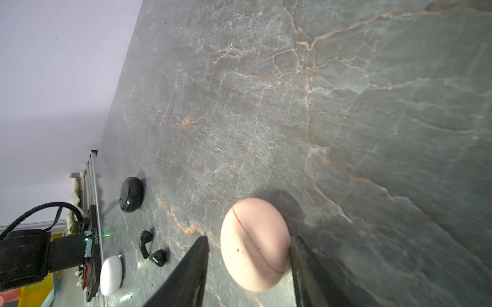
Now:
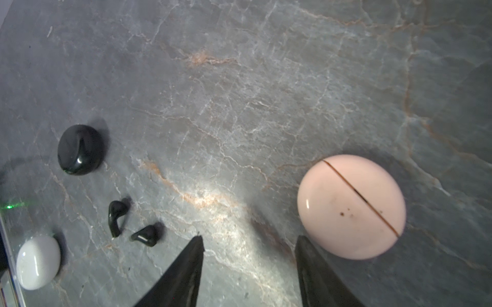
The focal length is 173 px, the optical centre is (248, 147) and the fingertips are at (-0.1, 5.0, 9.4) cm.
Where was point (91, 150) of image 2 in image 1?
[134, 194]
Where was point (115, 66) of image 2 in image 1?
[149, 134]
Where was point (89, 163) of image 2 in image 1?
[134, 203]
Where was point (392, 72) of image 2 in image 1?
[297, 110]
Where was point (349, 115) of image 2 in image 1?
[271, 152]
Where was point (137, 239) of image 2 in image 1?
[153, 261]
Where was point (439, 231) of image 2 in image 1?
[347, 259]
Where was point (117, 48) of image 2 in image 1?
[150, 122]
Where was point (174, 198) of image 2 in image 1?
[174, 228]
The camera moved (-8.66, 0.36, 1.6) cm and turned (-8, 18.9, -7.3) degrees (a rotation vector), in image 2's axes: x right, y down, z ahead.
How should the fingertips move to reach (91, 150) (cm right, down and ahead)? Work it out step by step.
Same point in image 1: (134, 194)
Lens distortion: small
With the camera's turn undone = (134, 194) rotated by (8, -18.9, 7.3) degrees = (24, 157)
Shift in x = 24 - 91 = -67 px
Pixels from centre = 24 - 248 = -224 px
Depth = (focal length × move right - pixels from centre × move ahead) / shift = (173 × (-8.66) - (-224) × 1.6) / (-67) = (-1498.18 - (-358.4)) / (-67) = -1139.78 / (-67) = 17.0 cm
Right of the camera ≈ -15.6 cm
Down from the camera ≈ 0.3 cm
Offset = (right, down, depth) - fingertips = (-15.6, 0.3, 17.0) - (-0.1, 5.0, 9.4) = (-15.5, -4.7, 7.6) cm
Between the fingers? no
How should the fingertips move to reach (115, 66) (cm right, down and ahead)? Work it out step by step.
Same point in image 1: (149, 134)
Lens distortion: small
With the camera's turn undone = (149, 134) rotated by (8, -18.9, 7.3) degrees = (51, 79)
Shift in x = 51 - 115 = -64 px
Pixels from centre = 51 - 248 = -197 px
Depth = (focal length × move right - pixels from centre × move ahead) / shift = (173 × (-8.66) - (-197) × 1.6) / (-64) = (-1498.18 - (-315.2)) / (-64) = -1182.98 / (-64) = 18.5 cm
Right of the camera ≈ -14.3 cm
Down from the camera ≈ -8.1 cm
Offset = (right, down, depth) - fingertips = (-14.3, -8.1, 18.5) - (-0.1, 5.0, 9.4) = (-14.2, -13.1, 9.1) cm
Between the fingers? no
